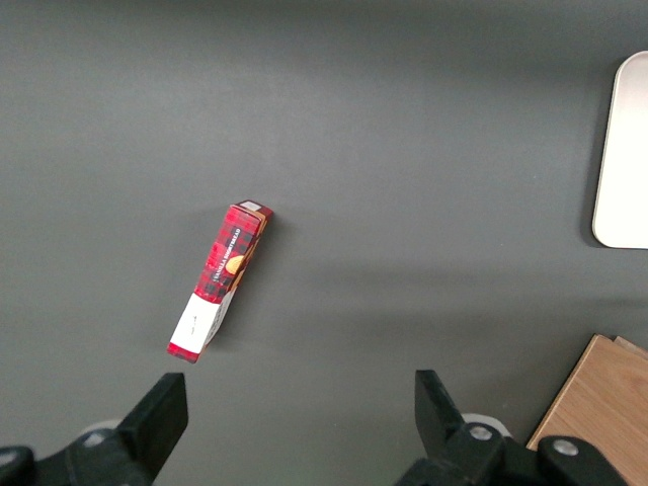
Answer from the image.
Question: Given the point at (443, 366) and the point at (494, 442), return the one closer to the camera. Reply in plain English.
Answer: Of the two, the point at (443, 366) and the point at (494, 442), the one nearest the camera is the point at (494, 442).

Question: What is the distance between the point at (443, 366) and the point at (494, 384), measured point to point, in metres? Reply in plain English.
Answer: The distance separating the point at (443, 366) and the point at (494, 384) is roughly 0.082 m.

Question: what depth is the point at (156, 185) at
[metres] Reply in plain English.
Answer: The z-distance from the camera to the point at (156, 185) is 0.540 m.

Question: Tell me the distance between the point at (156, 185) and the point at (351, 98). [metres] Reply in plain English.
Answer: The distance of the point at (156, 185) from the point at (351, 98) is about 0.293 m.

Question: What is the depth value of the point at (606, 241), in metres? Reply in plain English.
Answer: Measured from the camera, the point at (606, 241) is 0.566 m away.

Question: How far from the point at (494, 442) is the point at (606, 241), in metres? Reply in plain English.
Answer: distance from the point at (606, 241) to the point at (494, 442) is roughly 0.600 m

